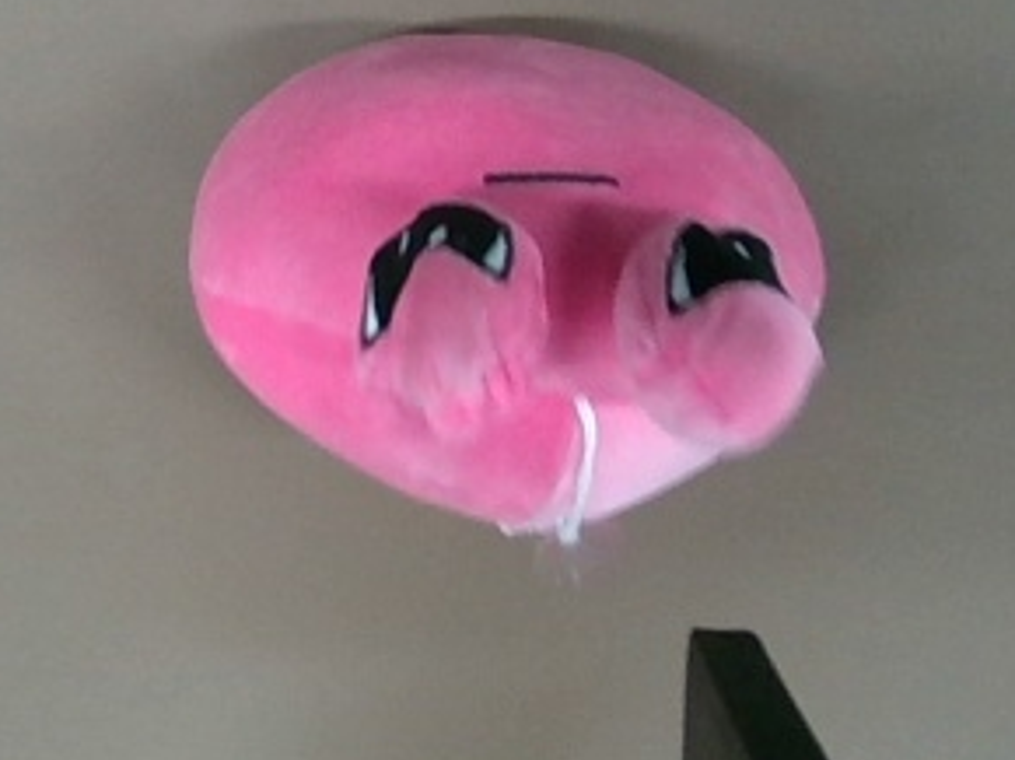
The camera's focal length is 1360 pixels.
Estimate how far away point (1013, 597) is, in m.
0.539
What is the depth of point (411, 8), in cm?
46.1
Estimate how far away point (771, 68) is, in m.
0.469
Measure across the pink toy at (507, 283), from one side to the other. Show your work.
Real size ~ 13.7 cm
Edge pixels: (431, 503), (588, 50)
Size in pixels = sqrt((588 - 431)**2 + (503 - 50)**2) = 479 px
